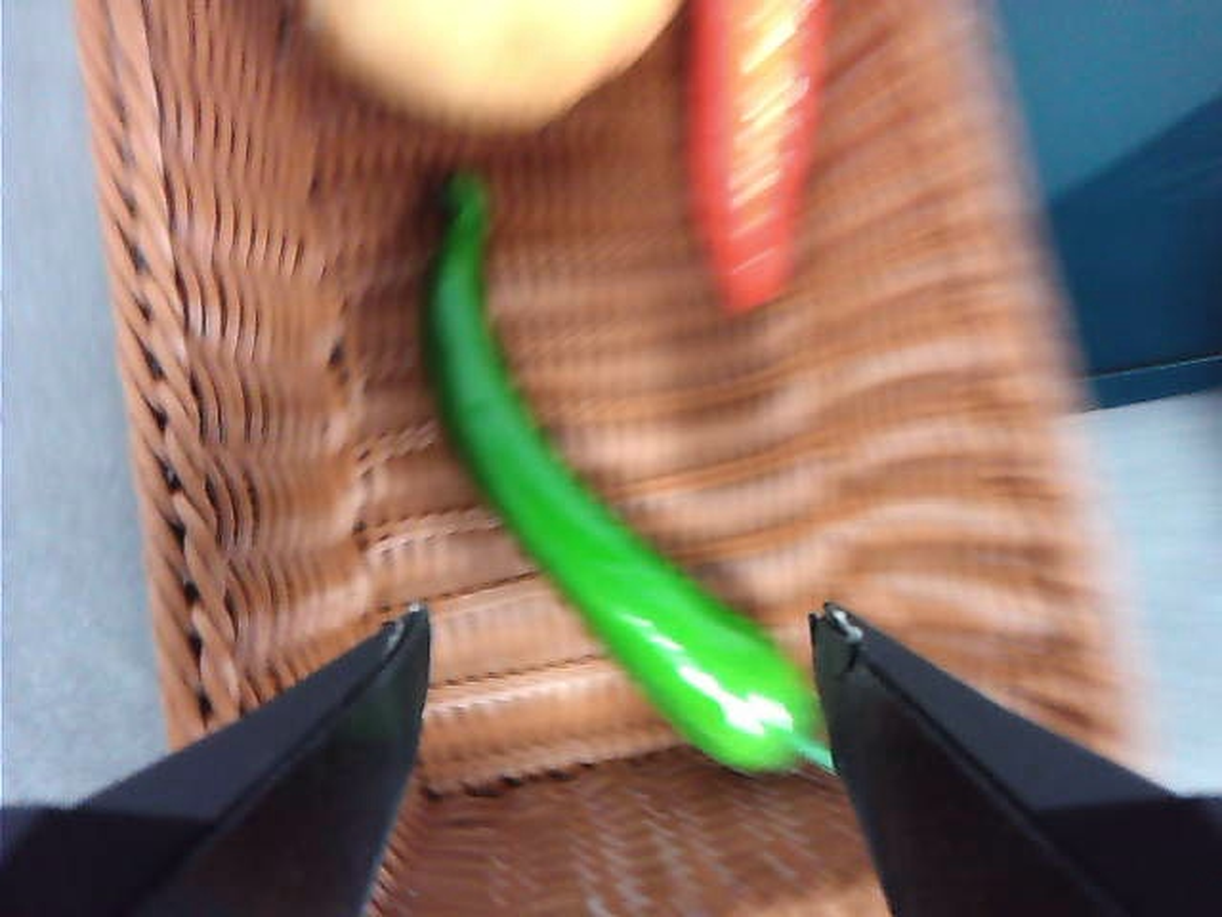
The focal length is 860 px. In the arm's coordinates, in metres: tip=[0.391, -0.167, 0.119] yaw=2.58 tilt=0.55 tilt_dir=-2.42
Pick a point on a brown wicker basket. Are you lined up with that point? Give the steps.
Brown wicker basket: pixel (231, 383)
Spot straight below the gripper: (576, 624)
Offset right in the image ≈ -0.073 m
Offset up in the image ≈ 0.050 m
Image right, in the arm's axes = (cos(yaw), sin(yaw)) = (cos(2.58), sin(2.58)) = (-0.846, 0.533)
Image up, in the arm's axes = (-sin(yaw), cos(yaw)) = (-0.533, -0.846)
Move = offset right * image right + offset up * image up = -0.073 * (-0.846, 0.533) + 0.050 * (-0.533, -0.846) = (0.035, -0.081) m
Goal = tip + move = (0.391, -0.167) + (0.035, -0.081) = (0.426, -0.248) m
Length of the move = sqrt(0.035^2 + (-0.081)^2) = 0.088 m
Lined up (within 0.02 m)? 0.088 >= 0.02, so no
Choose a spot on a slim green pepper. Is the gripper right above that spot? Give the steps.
Slim green pepper: pixel (583, 537)
Spot straight below the gripper: (576, 624)
Offset right in the image ≈ 0.001 m
Offset up in the image ≈ 0.019 m
Image right, in the arm's axes = (cos(yaw), sin(yaw)) = (cos(2.58), sin(2.58)) = (-0.846, 0.533)
Image up, in the arm's axes = (-sin(yaw), cos(yaw)) = (-0.533, -0.846)
Move = offset right * image right + offset up * image up = 0.001 * (-0.846, 0.533) + 0.019 * (-0.533, -0.846) = (-0.011, -0.016) m
Goal = tip + move = (0.391, -0.167) + (-0.011, -0.016) = (0.380, -0.183) m
Length of the move = sqrt((-0.011)^2 + (-0.016)^2) = 0.019 m
Lined up (within 0.02 m)? 0.019 < 0.02, so yes
